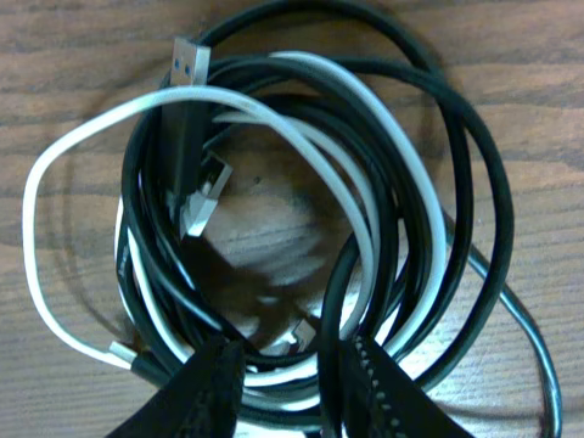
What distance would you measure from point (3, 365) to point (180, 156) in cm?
11.9

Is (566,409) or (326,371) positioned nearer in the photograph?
(326,371)

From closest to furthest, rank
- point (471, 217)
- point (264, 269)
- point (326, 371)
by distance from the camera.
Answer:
point (326, 371) → point (471, 217) → point (264, 269)

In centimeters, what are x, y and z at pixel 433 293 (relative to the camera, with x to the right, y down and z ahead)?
(4.0, 2.1, 11.2)

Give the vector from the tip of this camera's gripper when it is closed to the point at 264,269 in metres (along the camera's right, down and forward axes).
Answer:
(-0.008, -0.016, 0.044)

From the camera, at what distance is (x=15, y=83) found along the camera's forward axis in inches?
4.99

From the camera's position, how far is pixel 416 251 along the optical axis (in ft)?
0.375

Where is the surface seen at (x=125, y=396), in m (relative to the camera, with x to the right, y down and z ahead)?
(-0.065, 0.069, 0.154)

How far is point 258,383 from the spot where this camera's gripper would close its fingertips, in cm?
3.6

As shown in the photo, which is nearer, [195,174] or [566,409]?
[195,174]

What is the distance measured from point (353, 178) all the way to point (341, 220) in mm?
22

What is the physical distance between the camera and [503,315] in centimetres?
14.1

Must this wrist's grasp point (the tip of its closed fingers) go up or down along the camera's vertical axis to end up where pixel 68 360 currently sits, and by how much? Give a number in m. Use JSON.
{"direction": "down", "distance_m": 0.021}

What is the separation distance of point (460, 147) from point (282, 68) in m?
0.059

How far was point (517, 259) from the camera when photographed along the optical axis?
13.6cm

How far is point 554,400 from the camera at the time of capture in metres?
0.146

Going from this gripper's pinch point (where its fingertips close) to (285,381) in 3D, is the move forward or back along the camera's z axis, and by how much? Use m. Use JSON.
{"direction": "forward", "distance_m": 0.031}

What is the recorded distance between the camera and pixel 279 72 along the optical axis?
4.27 inches

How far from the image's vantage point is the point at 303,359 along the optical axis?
0.124 meters

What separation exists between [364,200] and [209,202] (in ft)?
0.158

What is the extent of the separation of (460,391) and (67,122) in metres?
0.169

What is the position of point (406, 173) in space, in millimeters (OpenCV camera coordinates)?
(32, -13, 110)

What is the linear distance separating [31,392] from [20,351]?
1.8 centimetres

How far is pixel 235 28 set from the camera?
4.68 inches

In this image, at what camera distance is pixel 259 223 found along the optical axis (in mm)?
135

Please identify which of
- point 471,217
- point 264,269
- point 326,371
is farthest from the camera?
point 264,269
